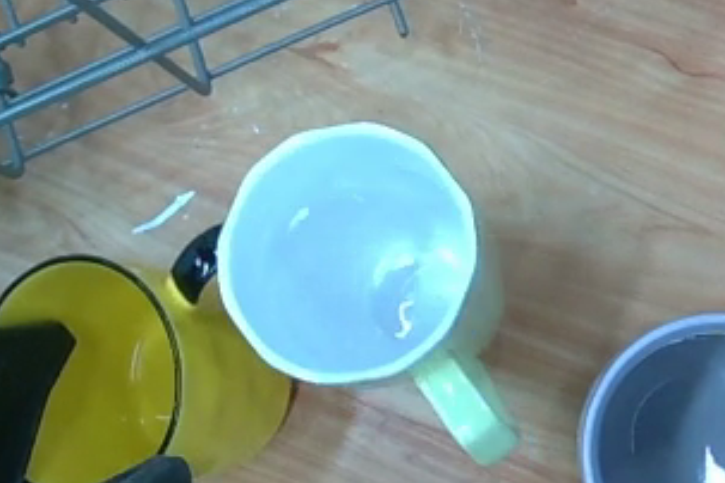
**Pushed sideways the short way to the frame's border, which border does the lavender-grey mug hit, left or right?**
right

**If you sort the lavender-grey mug and the handle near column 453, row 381 by x ascending, which is at index 0, the lavender-grey mug or the handle?**
the handle

